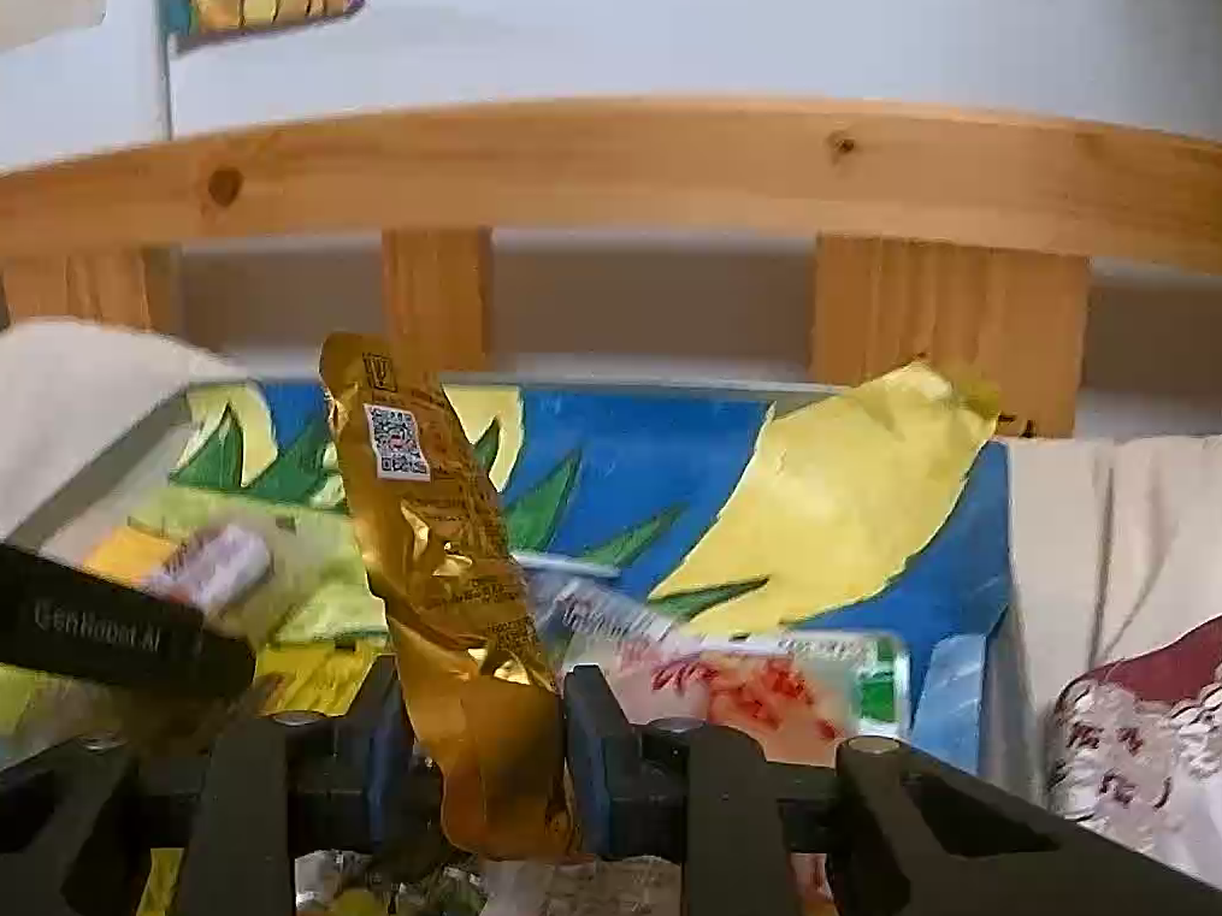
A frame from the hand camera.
* **distance from camera to the crinkled gold foil packet at (449, 592) (centimeters):** 13.6
* **the crinkled gold foil packet at (449, 592) len (centimeters):** 9.0
